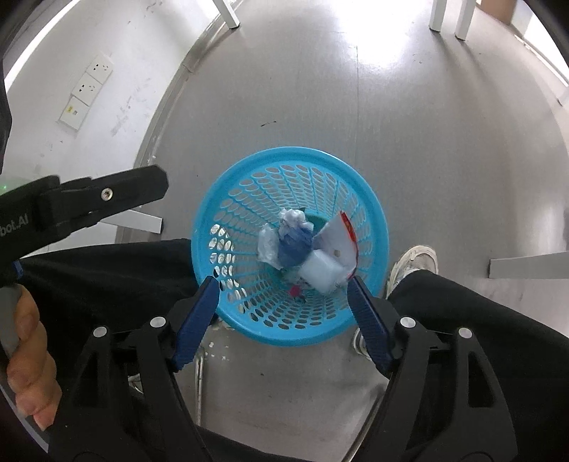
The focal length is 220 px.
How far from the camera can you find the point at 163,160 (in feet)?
2.412

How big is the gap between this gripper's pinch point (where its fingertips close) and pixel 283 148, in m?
0.223

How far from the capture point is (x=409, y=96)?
1.885ft

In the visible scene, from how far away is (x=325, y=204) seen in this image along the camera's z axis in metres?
0.441

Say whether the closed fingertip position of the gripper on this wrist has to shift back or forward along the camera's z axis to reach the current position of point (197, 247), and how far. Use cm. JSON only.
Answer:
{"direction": "forward", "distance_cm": 17.4}

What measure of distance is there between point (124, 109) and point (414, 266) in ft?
3.440

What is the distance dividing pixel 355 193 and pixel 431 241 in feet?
1.202

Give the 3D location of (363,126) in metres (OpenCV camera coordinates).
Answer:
(0.238, -0.309, 0.587)

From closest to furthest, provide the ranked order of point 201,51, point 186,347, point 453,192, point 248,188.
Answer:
1. point 186,347
2. point 248,188
3. point 453,192
4. point 201,51

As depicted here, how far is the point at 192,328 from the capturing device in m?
0.082

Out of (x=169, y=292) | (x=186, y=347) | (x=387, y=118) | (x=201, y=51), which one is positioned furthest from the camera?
(x=201, y=51)

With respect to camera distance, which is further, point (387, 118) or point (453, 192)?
point (387, 118)

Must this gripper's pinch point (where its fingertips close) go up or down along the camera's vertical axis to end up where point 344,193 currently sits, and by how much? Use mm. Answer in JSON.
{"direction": "up", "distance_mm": 86}

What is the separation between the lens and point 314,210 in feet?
1.650

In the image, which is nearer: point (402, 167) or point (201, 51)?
point (402, 167)

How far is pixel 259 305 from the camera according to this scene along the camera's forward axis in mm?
347

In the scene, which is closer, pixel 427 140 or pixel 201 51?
pixel 427 140

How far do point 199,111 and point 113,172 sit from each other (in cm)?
41.3

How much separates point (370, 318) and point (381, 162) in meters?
0.564

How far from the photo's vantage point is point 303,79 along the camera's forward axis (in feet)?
2.226

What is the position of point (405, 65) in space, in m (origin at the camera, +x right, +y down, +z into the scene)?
(0.493, -0.661, 0.604)

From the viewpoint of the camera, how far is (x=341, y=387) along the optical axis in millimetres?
414

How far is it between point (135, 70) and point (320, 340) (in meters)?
1.054

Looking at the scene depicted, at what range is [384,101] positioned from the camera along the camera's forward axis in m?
0.590

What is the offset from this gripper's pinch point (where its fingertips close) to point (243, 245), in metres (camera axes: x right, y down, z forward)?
(-0.083, -0.002, 0.297)

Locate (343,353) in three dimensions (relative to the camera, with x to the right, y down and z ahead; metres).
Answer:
(0.136, 0.291, 0.435)

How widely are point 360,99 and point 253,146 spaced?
0.395m
